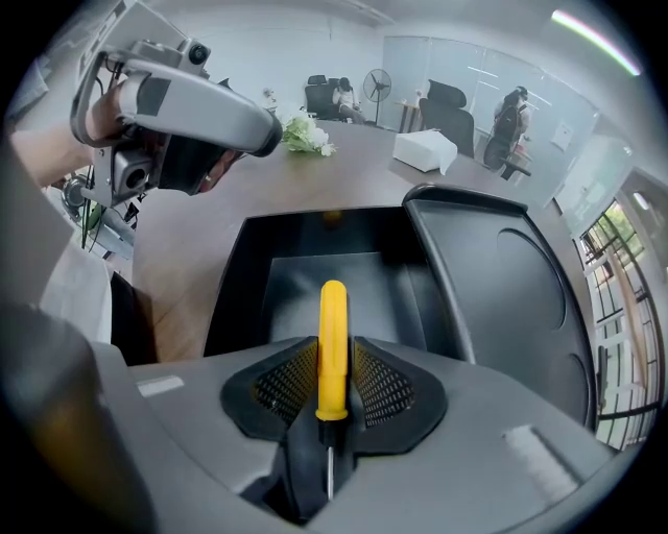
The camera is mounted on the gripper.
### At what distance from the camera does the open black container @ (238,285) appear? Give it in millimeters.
96 millimeters.

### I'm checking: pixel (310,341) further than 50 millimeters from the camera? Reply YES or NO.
YES.

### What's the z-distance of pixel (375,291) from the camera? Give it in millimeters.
131 millimeters.

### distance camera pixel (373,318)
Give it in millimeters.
119 millimeters.

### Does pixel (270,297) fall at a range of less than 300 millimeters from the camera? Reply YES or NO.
YES.

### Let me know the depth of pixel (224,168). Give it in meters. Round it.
0.10 meters.

